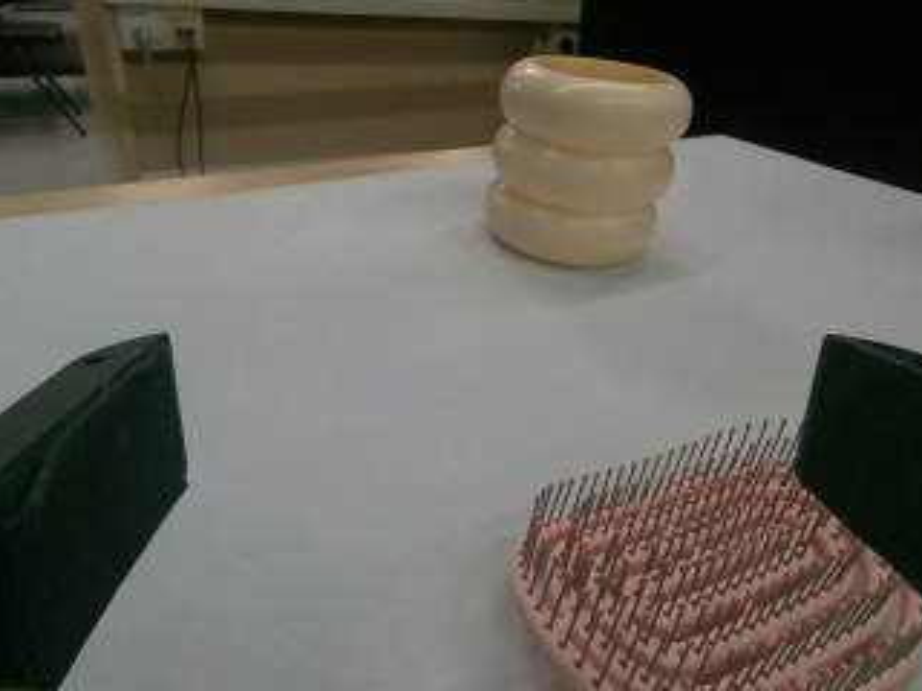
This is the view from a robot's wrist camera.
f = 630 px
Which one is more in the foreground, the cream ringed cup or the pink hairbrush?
The pink hairbrush.
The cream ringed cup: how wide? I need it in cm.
9.8 cm.
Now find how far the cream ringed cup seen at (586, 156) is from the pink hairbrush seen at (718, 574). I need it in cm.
22.2 cm.
